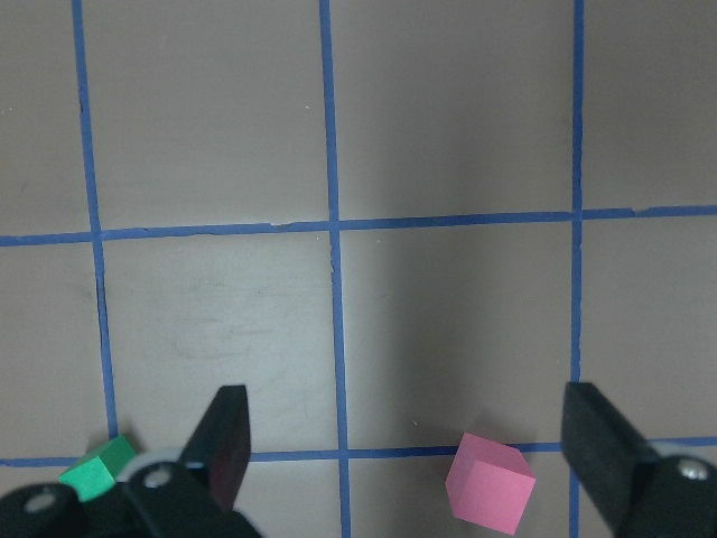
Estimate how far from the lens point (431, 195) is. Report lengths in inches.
20.1
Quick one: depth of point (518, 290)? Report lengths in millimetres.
515
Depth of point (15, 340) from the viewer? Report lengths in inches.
20.5
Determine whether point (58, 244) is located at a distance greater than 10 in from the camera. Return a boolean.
true
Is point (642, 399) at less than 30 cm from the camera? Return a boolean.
false
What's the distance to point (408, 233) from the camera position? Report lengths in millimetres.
513
